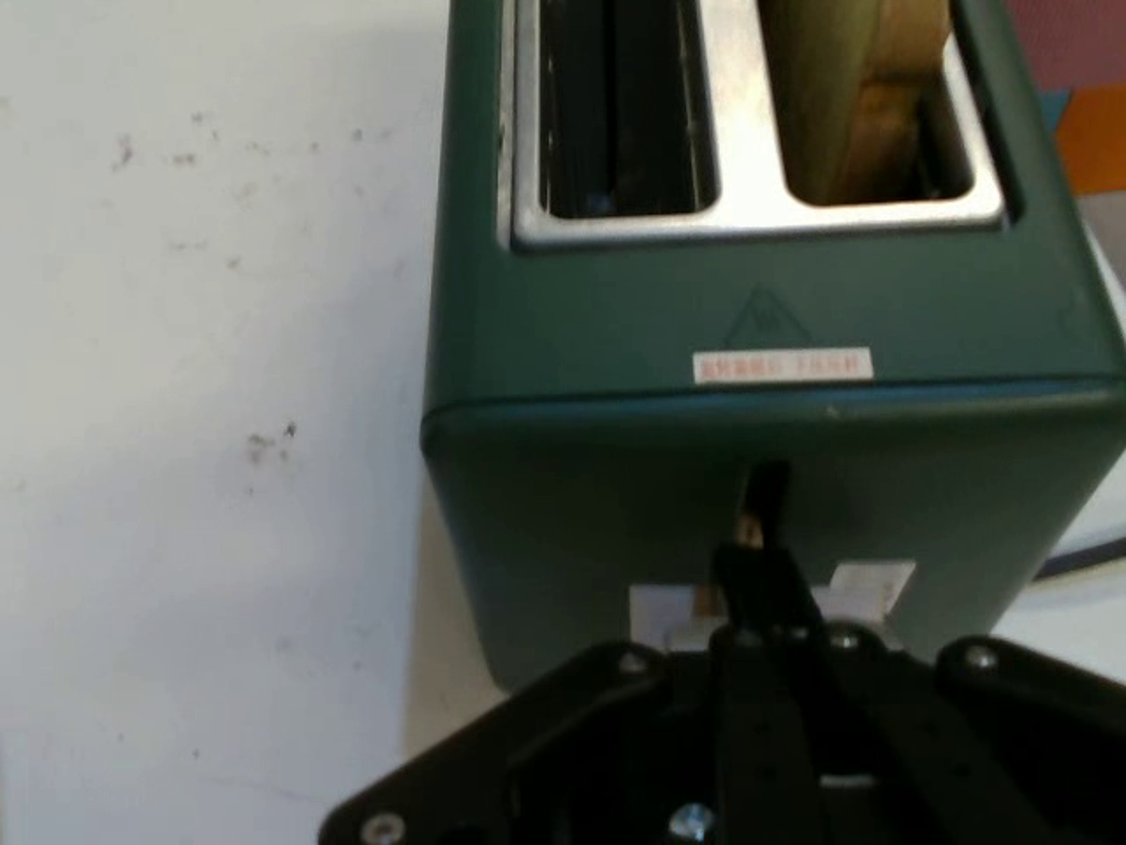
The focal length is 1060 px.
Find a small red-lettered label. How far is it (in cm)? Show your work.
Pixel: (783, 368)
Edges: (693, 369), (871, 363)
Span in pixels = sqrt((871 - 693)**2 + (369 - 363)**2) = 178 px
Actual span ~ 3.0 cm
Depth = focal length * actual span / span in pixels = 1060 * 3.0 / 178 = 17.9 cm
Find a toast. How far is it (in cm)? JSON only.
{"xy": [871, 90], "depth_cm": 21.8}
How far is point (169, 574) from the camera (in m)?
0.340
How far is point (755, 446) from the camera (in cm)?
18.3
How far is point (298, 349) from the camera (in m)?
0.385
